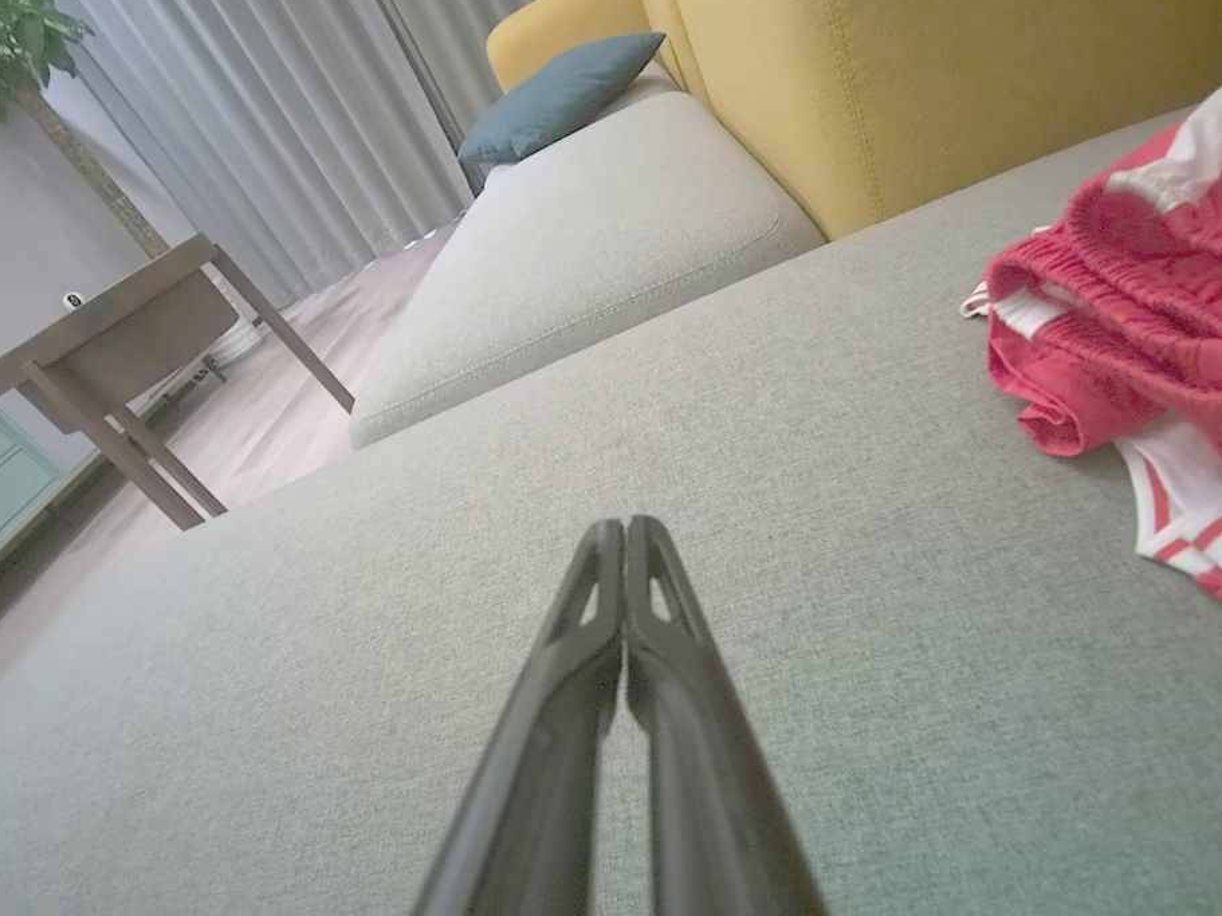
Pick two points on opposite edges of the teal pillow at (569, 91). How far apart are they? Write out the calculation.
True size: about 61.9 cm
Opposite edges: (463, 168), (653, 32)
Size in pixels = sqrt((653 - 463)^2 + (168 - 32)^2) = 234 px
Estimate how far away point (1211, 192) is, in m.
0.181
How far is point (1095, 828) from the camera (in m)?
0.150
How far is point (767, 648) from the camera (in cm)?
21.5
